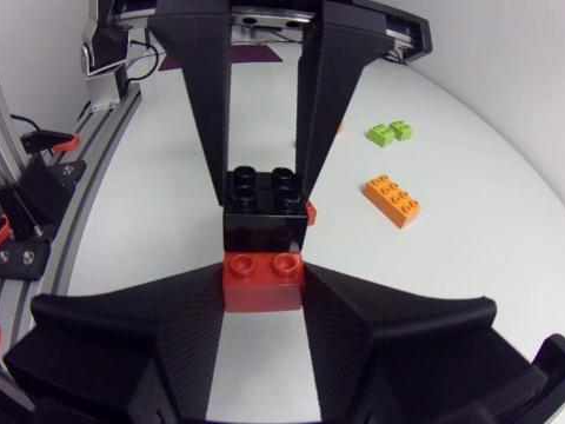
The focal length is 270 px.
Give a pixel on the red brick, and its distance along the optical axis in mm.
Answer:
(263, 280), 102 mm

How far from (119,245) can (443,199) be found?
0.388m

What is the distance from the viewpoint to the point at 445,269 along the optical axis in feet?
0.786

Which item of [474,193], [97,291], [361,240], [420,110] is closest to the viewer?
[97,291]

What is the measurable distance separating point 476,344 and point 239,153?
335 millimetres

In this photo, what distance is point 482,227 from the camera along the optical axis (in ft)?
0.935

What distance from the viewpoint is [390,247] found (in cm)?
25.5

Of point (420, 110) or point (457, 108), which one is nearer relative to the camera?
point (420, 110)

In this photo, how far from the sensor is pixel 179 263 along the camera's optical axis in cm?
22.3

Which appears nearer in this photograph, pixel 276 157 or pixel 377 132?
pixel 276 157

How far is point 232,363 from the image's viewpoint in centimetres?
17.0

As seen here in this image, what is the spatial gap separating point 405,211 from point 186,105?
400 millimetres

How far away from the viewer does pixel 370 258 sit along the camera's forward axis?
245 millimetres

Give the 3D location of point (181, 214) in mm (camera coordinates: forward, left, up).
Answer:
(261, 103, -4)

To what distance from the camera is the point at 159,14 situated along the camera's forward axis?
0.072 metres

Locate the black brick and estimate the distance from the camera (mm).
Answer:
(264, 201), 101 mm

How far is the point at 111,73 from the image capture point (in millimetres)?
323

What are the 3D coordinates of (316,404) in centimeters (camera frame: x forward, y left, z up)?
(15.3, -2.5, -13.6)

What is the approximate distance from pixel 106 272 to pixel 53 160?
0.187 metres
